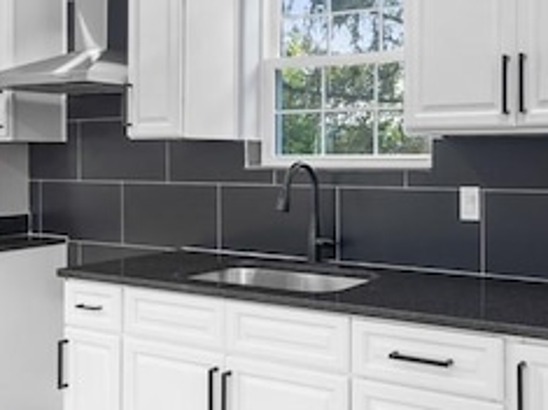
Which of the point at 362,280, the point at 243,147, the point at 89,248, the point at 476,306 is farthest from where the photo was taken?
the point at 89,248

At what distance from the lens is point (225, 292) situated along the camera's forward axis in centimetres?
227

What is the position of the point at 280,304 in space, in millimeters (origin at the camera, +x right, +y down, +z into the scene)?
(31, 286, 2134)

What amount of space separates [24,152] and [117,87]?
945 mm

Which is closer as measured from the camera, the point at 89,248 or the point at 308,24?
the point at 308,24

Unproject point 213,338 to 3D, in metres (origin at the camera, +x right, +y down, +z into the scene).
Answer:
(-0.17, 0.41, 2.31)

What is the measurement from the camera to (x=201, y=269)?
8.84 feet

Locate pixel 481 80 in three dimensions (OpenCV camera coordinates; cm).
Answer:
(60, -36, 200)

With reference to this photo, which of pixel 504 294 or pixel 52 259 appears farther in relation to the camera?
pixel 52 259

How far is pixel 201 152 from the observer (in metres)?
3.15

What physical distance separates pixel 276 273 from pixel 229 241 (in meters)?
0.36

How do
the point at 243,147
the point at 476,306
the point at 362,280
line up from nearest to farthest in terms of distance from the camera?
the point at 476,306
the point at 362,280
the point at 243,147

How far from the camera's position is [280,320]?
215cm

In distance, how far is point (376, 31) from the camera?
273cm

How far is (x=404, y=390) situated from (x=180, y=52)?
160 cm

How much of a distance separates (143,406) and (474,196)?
1311 millimetres

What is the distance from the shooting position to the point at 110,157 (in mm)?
3497

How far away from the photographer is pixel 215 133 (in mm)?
2931

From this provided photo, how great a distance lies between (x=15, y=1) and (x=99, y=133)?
0.69 m

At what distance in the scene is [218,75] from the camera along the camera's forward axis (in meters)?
2.93

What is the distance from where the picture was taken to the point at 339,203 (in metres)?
2.73

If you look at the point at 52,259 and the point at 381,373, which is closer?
the point at 381,373

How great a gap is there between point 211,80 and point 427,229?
1.06 metres
